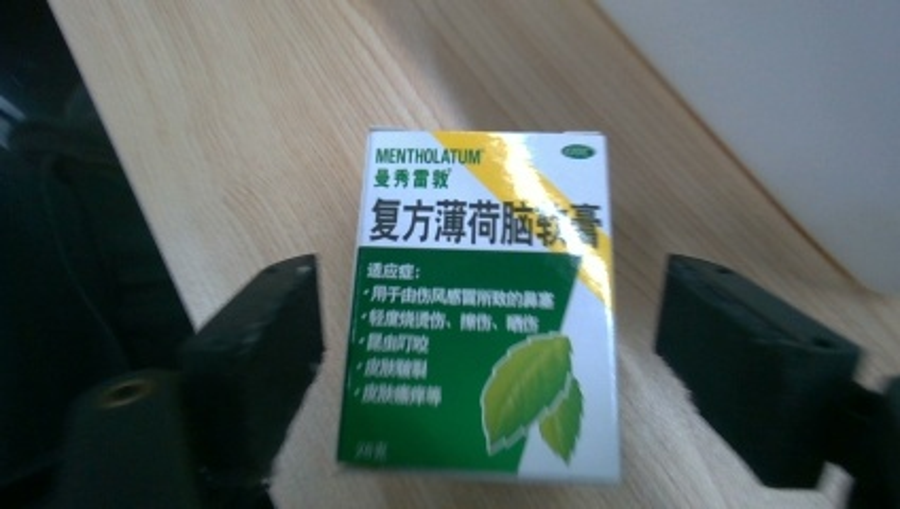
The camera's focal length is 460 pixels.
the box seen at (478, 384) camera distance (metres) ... 0.077
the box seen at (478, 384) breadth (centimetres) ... 4.5
